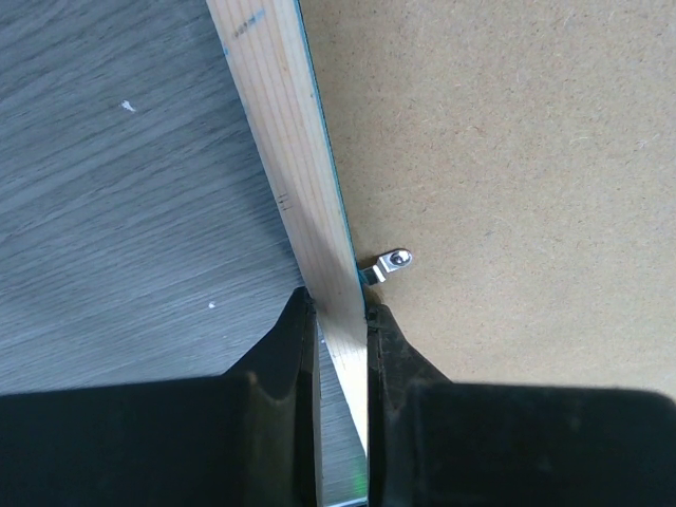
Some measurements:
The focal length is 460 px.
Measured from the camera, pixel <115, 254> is 140 millimetres away.
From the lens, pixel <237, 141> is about 116 millimetres away.
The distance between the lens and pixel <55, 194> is 123 millimetres.
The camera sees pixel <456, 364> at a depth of 191 millimetres.
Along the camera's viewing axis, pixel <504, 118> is 114 millimetres out.
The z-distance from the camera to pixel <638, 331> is 182 millimetres.
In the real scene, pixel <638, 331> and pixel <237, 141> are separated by 175 millimetres, point to point.
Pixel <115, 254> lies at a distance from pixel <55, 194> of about 24 millimetres.
